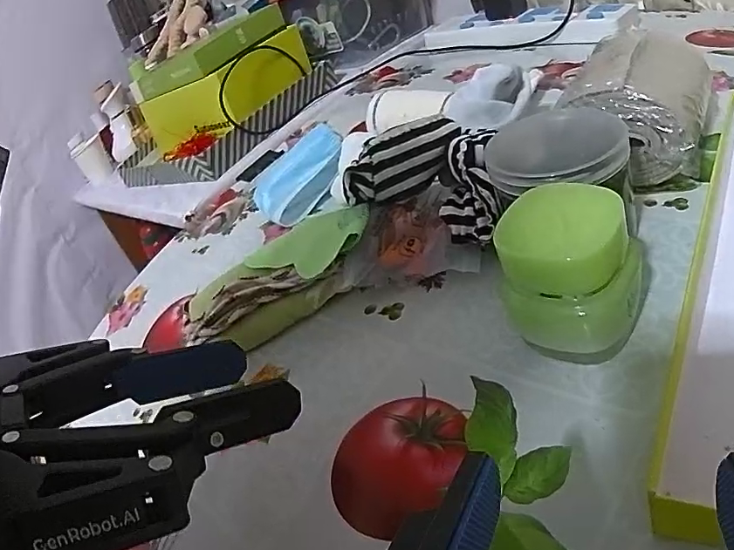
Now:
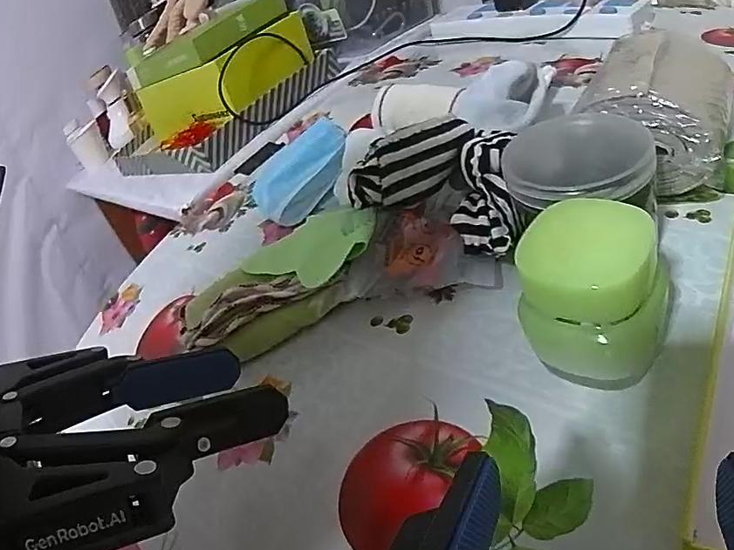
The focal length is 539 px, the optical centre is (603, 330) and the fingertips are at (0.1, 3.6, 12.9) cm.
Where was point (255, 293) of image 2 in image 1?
[256, 285]
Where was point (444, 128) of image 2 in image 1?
[433, 126]
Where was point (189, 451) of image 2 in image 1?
[202, 445]
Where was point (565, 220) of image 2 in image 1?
[542, 203]
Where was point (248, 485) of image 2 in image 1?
[251, 466]
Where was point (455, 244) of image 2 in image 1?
[443, 234]
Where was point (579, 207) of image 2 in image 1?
[555, 190]
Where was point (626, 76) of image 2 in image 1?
[604, 73]
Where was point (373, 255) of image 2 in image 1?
[367, 247]
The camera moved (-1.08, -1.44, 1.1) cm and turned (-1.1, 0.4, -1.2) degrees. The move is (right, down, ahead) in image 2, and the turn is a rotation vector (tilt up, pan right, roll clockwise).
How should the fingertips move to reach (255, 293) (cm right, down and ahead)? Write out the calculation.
Match in image 1: (256, 285)
Lens distortion: too large to triangulate
Depth ≈ 23.7 cm
Right of the camera ≈ -18.1 cm
Down from the camera ≈ -2.0 cm
From the fingertips = (right, down, depth) - fingertips = (-18.1, -2.0, 23.7) - (0.1, 3.6, 12.9) = (-18.2, -5.6, 10.8) cm
Between the fingers? no
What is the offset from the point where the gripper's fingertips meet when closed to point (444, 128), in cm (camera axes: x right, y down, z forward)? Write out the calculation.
Match in image 1: (433, 126)
Lens distortion: too large to triangulate
Depth ≈ 25.7 cm
Right of the camera ≈ -8.2 cm
Down from the camera ≈ -10.5 cm
From the fingertips = (right, down, depth) - fingertips = (-8.2, -10.5, 25.7) - (0.1, 3.6, 12.9) = (-8.3, -14.1, 12.8) cm
Between the fingers? no
